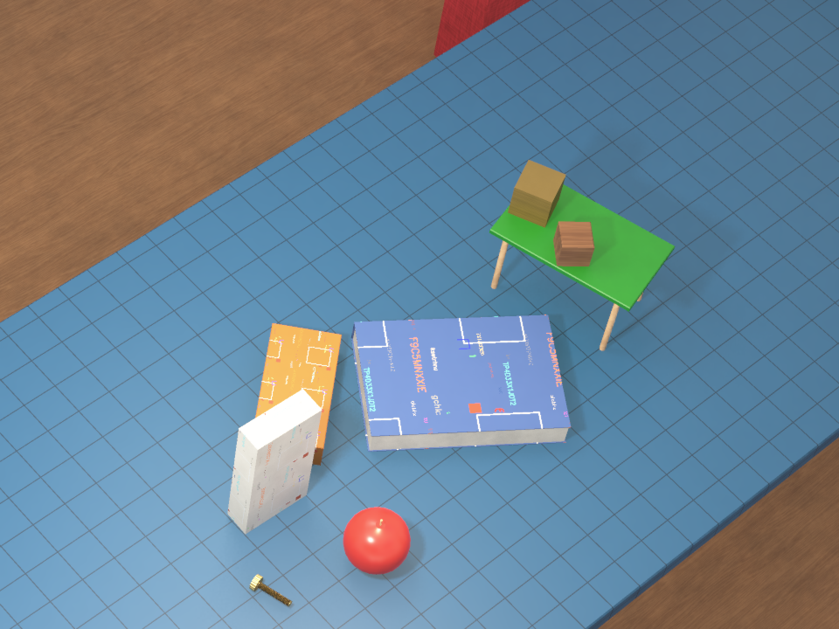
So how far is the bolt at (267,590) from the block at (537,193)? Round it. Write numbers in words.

fifty-nine centimetres

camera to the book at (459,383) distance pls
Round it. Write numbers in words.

two hundred ninety-six centimetres

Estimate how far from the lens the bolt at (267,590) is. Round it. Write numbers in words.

two hundred seventy-eight centimetres

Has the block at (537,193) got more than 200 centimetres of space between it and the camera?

yes

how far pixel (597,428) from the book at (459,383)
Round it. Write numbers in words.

eighteen centimetres

